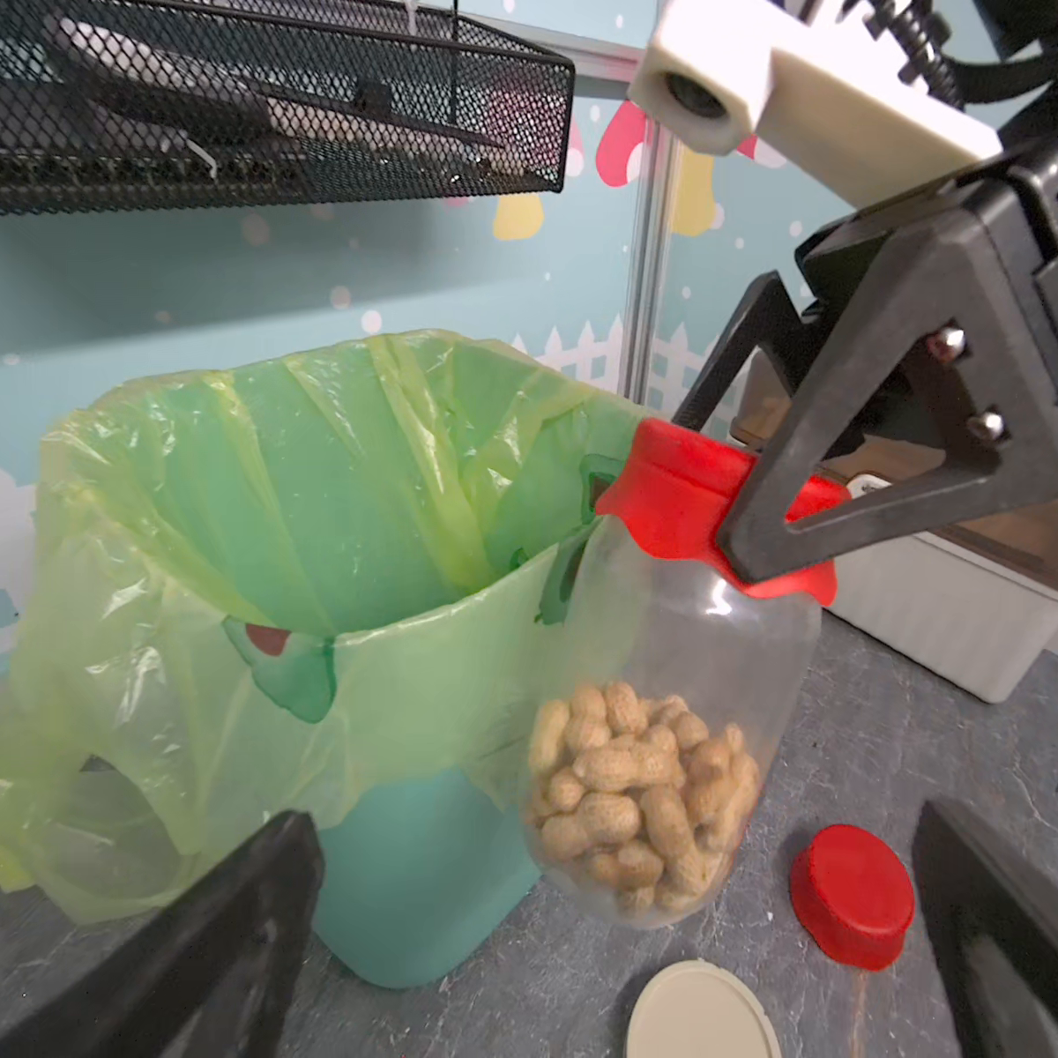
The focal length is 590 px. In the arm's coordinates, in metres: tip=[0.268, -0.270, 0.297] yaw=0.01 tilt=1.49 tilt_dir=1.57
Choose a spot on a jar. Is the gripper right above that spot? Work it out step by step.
Jar: pixel (652, 747)
Where the gripper would land: below the image
Offset right in the image: about 0.014 m
Offset up in the image: about 0.050 m
Image right, in the arm's axes = (cos(yaw), sin(yaw)) = (cos(0.01), sin(0.01)) = (1.000, 0.010)
Image up, in the arm's axes = (-sin(yaw), cos(yaw)) = (-0.010, 1.000)
Move = offset right * image right + offset up * image up = 0.014 * (1.000, 0.010) + 0.050 * (-0.010, 1.000) = (0.013, 0.050) m
Goal = tip + move = (0.268, -0.270) + (0.013, 0.050) = (0.281, -0.220) m
Length of the move = sqrt(0.013^2 + 0.050^2) = 0.052 m
Lined up (within 0.02 m)? 0.052 >= 0.02, so no
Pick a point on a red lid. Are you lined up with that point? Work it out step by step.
Red lid: pixel (853, 890)
Where the gripper would land: below the image
Offset right in the image: about 0.169 m
Offset up in the image: about 0.136 m
Image right, in the arm's axes = (cos(yaw), sin(yaw)) = (cos(0.01), sin(0.01)) = (1.000, 0.010)
Image up, in the arm's axes = (-sin(yaw), cos(yaw)) = (-0.010, 1.000)
Move = offset right * image right + offset up * image up = 0.169 * (1.000, 0.010) + 0.136 * (-0.010, 1.000) = (0.168, 0.138) m
Goal = tip + move = (0.268, -0.270) + (0.168, 0.138) = (0.436, -0.132) m
Length of the move = sqrt(0.168^2 + 0.138^2) = 0.217 m
Lined up (within 0.02 m)? 0.217 >= 0.02, so no
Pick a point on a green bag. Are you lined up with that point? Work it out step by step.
Green bag: pixel (282, 641)
Where the gripper would land: below the image
Offset right in the image: about -0.084 m
Offset up in the image: about 0.060 m
Image right, in the arm's axes = (cos(yaw), sin(yaw)) = (cos(0.01), sin(0.01)) = (1.000, 0.010)
Image up, in the arm's axes = (-sin(yaw), cos(yaw)) = (-0.010, 1.000)
Move = offset right * image right + offset up * image up = -0.084 * (1.000, 0.010) + 0.060 * (-0.010, 1.000) = (-0.085, 0.059) m
Goal = tip + move = (0.268, -0.270) + (-0.085, 0.059) = (0.183, -0.211) m
Length of the move = sqrt((-0.085)^2 + 0.059^2) = 0.103 m
Lined up (within 0.02 m)? 0.103 >= 0.02, so no
